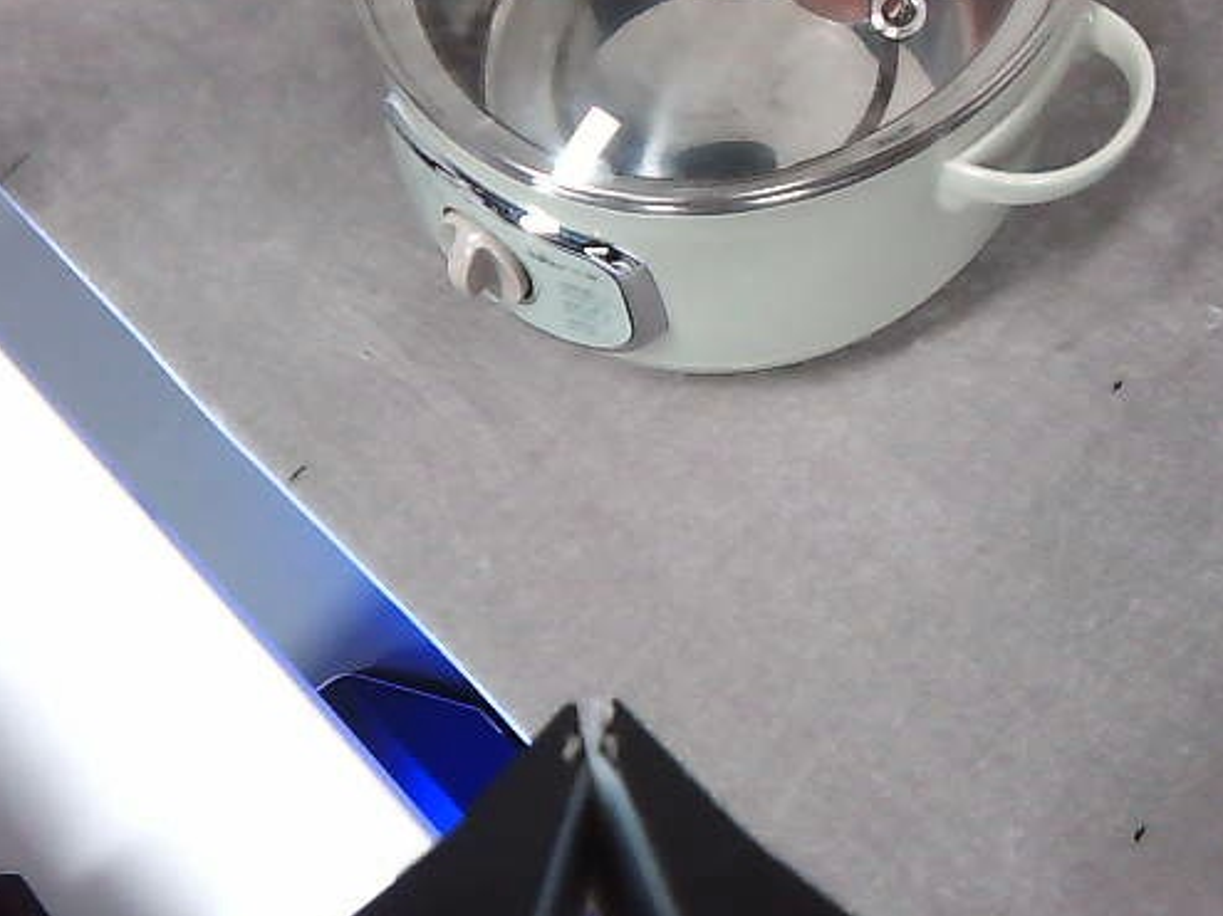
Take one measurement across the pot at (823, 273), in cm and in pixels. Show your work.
True span ≈ 23.4 cm
Opposite edges: (392, 149), (1127, 149)
Span in pixels = 1127 - 392 = 735 px
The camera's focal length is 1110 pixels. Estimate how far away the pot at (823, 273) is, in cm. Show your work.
Depth = focal length * true span / span in pixels = 1110 * 23.4 / 735 = 35.3 cm
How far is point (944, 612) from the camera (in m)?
0.416
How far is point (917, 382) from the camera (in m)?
0.442
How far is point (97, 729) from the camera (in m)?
0.451
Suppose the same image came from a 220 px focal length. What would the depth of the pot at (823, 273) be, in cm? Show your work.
Depth = focal length * true span / span in pixels = 220 * 23.4 / 735 = 7.0 cm
